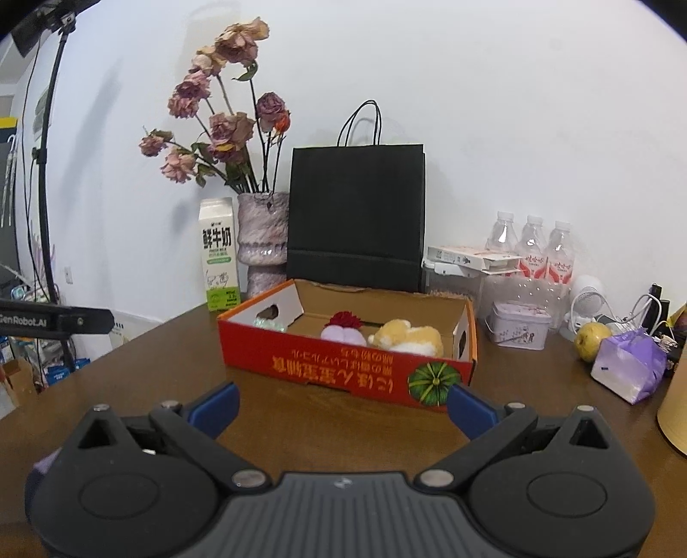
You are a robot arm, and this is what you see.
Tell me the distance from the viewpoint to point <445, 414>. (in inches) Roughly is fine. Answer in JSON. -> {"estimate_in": 13}
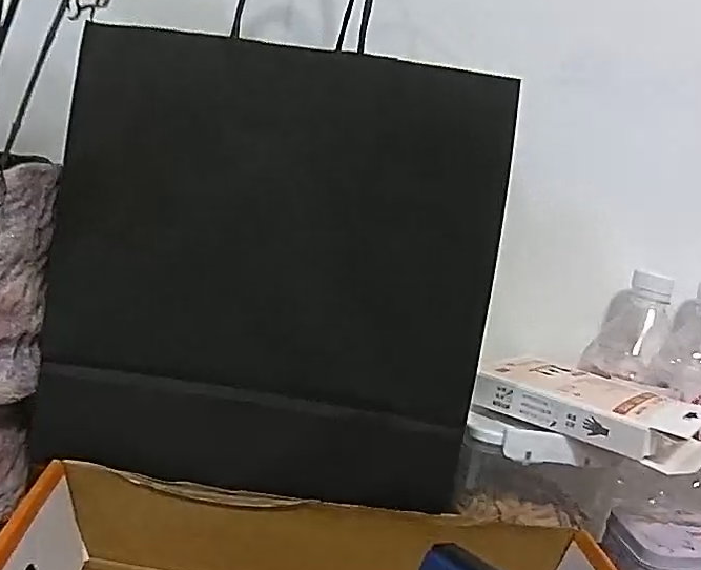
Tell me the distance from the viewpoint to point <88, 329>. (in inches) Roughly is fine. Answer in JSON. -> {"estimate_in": 17}
